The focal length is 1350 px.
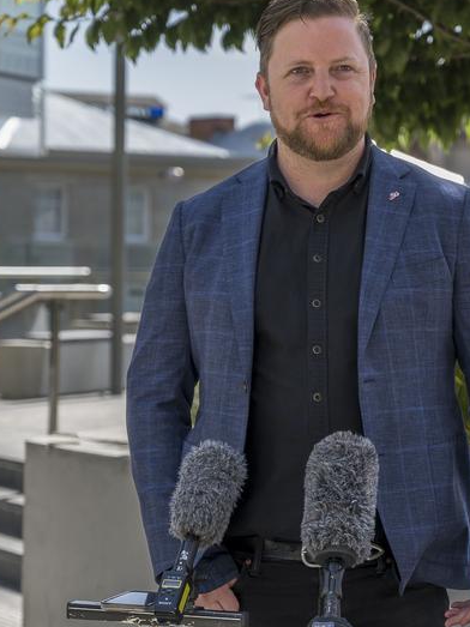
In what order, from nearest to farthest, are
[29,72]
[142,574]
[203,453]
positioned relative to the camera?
1. [203,453]
2. [142,574]
3. [29,72]

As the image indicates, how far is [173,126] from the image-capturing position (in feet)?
187

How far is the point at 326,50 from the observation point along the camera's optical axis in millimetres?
2397

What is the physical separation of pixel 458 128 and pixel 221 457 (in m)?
4.52

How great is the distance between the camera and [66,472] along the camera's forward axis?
5.43 meters

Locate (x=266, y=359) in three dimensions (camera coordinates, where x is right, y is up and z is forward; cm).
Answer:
(6, -9, 258)

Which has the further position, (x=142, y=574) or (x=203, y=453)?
(x=142, y=574)

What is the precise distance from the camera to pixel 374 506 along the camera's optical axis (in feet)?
7.30

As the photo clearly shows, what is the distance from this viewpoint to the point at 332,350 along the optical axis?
252cm

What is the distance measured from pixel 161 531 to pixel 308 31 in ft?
3.17

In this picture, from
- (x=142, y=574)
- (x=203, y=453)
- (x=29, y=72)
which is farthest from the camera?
(x=29, y=72)

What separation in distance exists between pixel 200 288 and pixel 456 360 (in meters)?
0.55

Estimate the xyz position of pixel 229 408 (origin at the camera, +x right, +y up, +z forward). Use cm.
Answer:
(-1, -18, 256)

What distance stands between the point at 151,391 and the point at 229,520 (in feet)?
1.08

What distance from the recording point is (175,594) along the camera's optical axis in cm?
210

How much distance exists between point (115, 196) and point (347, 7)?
9078mm

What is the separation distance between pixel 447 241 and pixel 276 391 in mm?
434

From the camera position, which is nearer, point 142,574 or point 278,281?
point 278,281

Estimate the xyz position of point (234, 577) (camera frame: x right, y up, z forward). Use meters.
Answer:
(0.00, -0.49, 2.51)

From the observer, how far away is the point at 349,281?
2542 millimetres

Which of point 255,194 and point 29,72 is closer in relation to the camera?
point 255,194

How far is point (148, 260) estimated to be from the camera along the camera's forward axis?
21.8 m

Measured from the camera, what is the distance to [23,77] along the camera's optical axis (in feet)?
108
